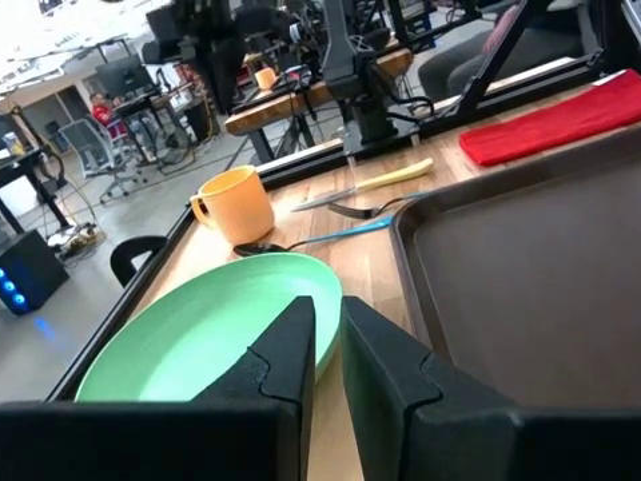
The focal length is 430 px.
Q1. The gripper tips — how far from the tray at (558, 251) in centimeters?
A1. Around 32.8 cm

